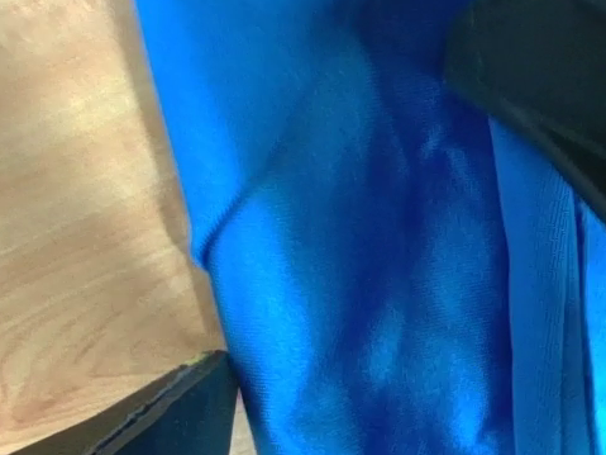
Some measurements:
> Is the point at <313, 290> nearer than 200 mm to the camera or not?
yes
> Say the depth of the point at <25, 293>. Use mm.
about 149 mm
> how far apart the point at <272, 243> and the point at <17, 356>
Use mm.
about 49 mm
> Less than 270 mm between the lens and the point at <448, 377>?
yes
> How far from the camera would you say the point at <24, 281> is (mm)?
about 149 mm
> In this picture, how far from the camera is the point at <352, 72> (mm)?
about 144 mm
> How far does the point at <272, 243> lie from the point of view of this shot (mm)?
about 145 mm
